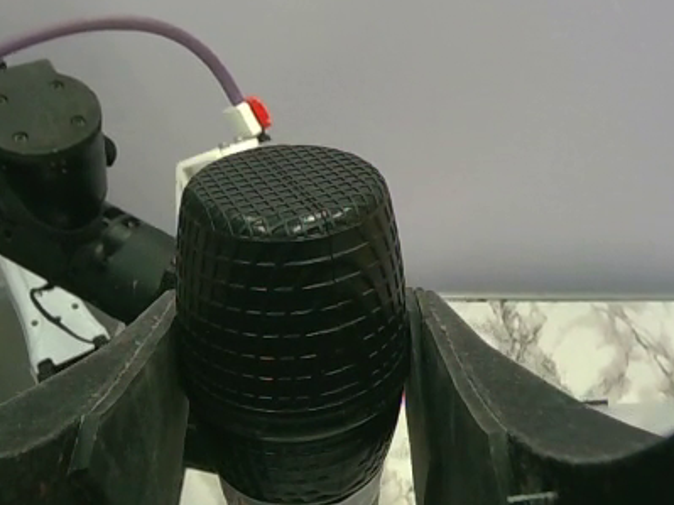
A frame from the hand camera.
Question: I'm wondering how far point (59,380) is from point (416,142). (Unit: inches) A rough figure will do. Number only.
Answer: 26

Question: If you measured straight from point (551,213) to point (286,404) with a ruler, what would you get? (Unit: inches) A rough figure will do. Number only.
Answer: 29

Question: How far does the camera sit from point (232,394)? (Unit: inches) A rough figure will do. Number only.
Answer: 4

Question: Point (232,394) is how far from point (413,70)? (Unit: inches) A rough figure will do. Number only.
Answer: 24

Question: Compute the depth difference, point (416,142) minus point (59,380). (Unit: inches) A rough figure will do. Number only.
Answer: 25

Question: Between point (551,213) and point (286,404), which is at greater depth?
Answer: point (551,213)

